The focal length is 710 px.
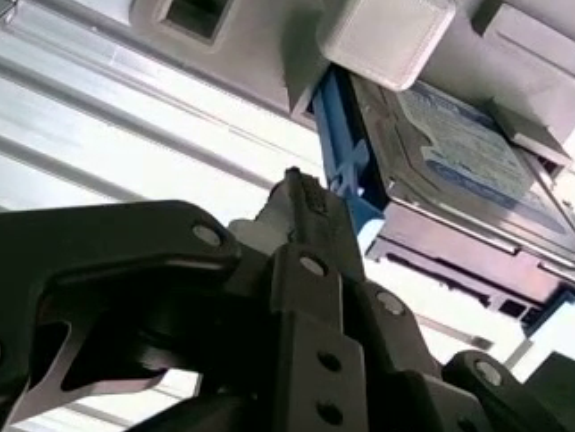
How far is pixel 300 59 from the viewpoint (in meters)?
0.325

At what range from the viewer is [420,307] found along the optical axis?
0.419m

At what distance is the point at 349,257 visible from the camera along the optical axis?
0.455 ft

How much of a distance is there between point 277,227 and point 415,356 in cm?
4.4

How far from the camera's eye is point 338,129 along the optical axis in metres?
0.257

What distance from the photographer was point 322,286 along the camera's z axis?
0.390 ft

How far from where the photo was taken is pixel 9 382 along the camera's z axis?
7.3 centimetres

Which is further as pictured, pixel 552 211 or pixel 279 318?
pixel 552 211

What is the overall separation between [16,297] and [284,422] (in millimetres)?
36

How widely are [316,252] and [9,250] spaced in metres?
0.056

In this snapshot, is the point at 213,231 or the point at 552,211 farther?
the point at 552,211

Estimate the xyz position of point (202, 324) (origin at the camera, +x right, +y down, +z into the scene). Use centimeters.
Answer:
(-1.4, 1.7, 11.3)

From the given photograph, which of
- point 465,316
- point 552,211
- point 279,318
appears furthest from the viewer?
point 465,316

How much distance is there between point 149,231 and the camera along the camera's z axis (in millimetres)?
110

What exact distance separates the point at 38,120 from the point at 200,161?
0.083 meters

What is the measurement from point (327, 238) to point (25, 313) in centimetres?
7.2

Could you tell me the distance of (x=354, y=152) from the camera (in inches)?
9.19

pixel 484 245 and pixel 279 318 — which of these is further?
pixel 484 245

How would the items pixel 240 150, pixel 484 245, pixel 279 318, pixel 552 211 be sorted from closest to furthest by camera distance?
pixel 279 318, pixel 484 245, pixel 552 211, pixel 240 150

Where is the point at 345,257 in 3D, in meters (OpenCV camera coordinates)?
(0.011, 0.008, 0.138)

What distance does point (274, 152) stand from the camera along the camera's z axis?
0.366 metres

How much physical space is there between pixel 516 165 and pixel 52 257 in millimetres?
236

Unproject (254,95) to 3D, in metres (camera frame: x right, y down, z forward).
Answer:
(-0.016, -0.058, 0.348)
